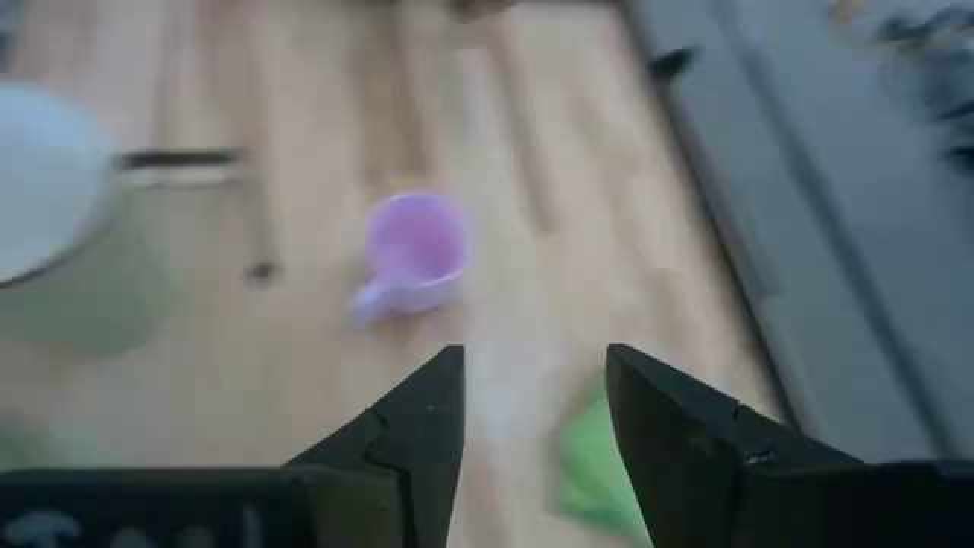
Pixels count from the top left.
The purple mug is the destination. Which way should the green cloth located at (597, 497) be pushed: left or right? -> Left.
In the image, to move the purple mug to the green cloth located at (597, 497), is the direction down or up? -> Down.
